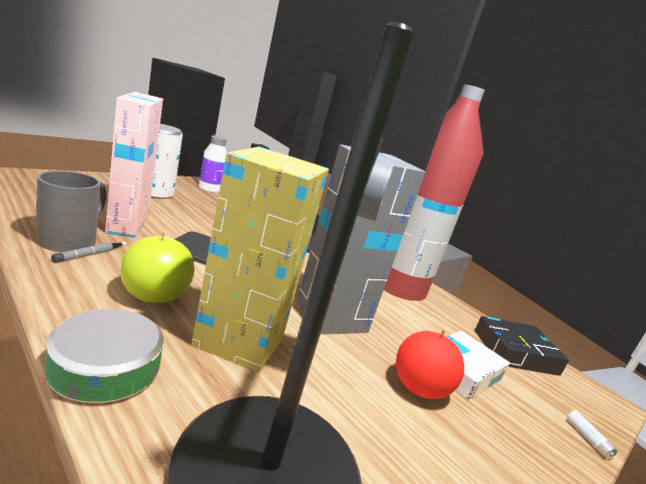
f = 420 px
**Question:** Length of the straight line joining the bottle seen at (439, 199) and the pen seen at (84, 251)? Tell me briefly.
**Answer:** Close to 46 cm.

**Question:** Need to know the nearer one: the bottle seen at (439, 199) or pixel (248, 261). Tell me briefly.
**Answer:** Closer: pixel (248, 261)

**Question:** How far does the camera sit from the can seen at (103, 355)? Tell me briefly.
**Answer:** Its depth is about 32 cm.

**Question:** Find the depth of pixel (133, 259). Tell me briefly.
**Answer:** 43 cm.

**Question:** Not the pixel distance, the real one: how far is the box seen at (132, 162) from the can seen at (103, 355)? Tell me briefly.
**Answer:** Best guess: 31 cm.

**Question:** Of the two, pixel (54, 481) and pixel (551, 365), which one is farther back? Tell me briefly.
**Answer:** Pixel (54, 481), by depth.

